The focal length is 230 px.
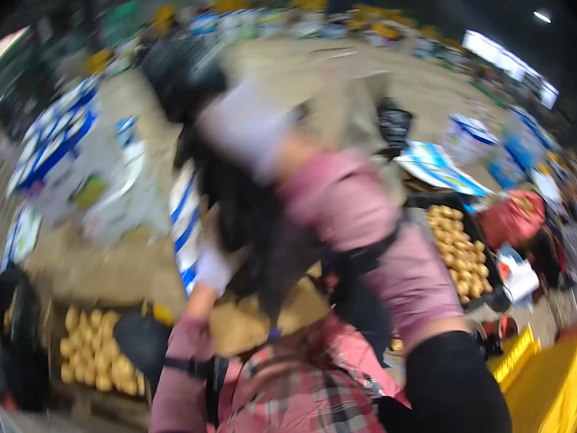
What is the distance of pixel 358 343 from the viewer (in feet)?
1.425

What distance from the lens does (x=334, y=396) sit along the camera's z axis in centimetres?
22.0

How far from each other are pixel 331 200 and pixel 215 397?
16.73 inches

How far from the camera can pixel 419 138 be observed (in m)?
1.654

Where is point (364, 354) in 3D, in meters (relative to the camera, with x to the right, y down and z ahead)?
(0.170, 0.303, 0.425)

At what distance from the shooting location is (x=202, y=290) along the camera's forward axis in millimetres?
381

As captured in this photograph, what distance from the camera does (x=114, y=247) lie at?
0.871 meters

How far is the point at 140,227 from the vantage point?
910 millimetres

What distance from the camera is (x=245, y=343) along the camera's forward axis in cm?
41.6

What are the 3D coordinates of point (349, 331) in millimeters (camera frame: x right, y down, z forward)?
(135, 249, 446)

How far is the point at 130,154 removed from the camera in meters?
0.874

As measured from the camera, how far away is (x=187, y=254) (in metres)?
0.578

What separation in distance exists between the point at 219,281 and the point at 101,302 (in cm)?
66.5

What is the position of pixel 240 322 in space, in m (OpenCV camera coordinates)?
(-0.105, 0.228, 0.456)

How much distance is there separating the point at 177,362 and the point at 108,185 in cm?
73.3
